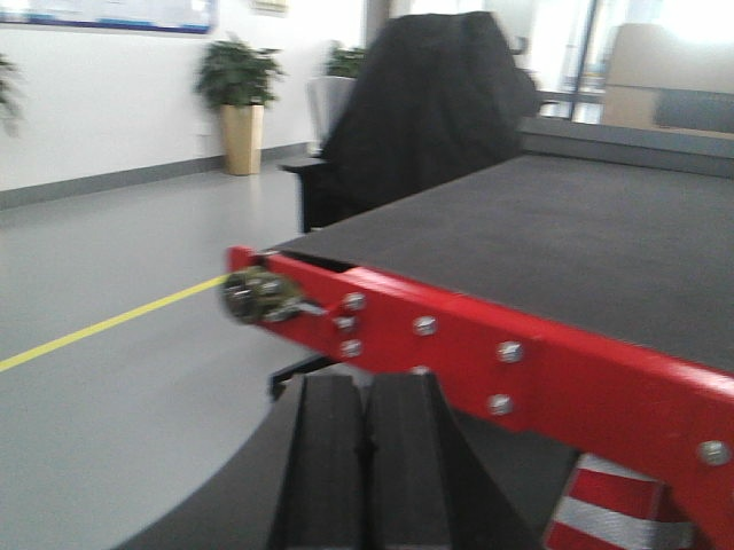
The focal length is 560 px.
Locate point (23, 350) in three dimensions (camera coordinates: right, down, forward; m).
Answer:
(-1.336, 0.391, 2.302)

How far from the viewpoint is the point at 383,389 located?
4.19 inches

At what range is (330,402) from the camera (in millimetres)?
105

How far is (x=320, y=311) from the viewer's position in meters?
0.600

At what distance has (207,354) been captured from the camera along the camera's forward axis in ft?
7.631

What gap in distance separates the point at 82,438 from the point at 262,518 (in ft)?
6.598

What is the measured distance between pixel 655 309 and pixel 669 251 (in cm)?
20.2

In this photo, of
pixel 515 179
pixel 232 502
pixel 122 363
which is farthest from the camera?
pixel 122 363

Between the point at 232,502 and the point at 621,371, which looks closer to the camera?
the point at 232,502

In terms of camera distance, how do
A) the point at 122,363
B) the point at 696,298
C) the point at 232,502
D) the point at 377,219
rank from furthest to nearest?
1. the point at 122,363
2. the point at 377,219
3. the point at 696,298
4. the point at 232,502

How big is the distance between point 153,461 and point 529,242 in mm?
1468

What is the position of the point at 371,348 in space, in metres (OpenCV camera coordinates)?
(0.015, 0.097, 0.575)

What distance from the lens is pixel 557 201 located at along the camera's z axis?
2.931 ft

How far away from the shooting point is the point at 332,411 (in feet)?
0.336

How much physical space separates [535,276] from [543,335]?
0.141 meters

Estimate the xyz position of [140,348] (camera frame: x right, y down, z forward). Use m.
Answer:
(-0.887, 0.395, 2.349)

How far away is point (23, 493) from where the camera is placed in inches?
62.83

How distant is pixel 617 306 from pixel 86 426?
180.3cm

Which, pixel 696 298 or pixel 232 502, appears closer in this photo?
pixel 232 502

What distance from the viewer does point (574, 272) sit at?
620 mm

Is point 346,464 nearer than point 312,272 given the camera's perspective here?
Yes

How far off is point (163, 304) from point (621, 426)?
256.8 cm

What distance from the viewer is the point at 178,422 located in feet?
6.255
